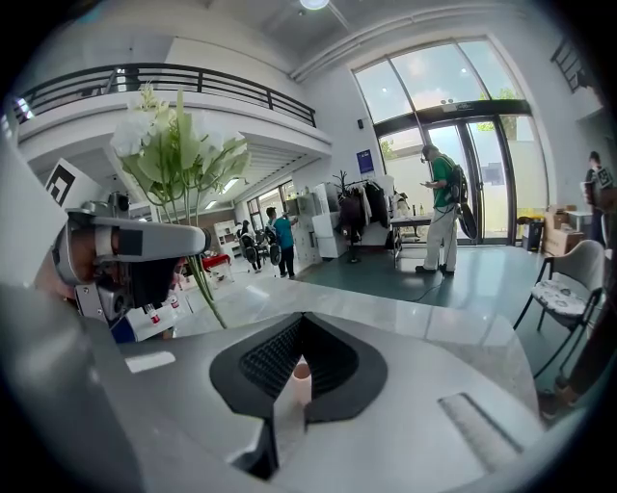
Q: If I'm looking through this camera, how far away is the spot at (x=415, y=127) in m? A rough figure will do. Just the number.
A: 2.0
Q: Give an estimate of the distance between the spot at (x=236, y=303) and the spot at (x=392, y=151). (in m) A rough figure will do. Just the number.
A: 3.6
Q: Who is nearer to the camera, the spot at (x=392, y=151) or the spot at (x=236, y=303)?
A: spot at (x=236, y=303)
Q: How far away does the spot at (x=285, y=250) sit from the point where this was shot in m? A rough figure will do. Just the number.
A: 3.0
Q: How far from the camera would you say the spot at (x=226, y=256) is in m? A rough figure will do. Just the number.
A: 3.5
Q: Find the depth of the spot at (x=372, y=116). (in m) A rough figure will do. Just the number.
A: 2.4
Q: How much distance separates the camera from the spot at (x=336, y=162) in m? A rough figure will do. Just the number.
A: 3.1
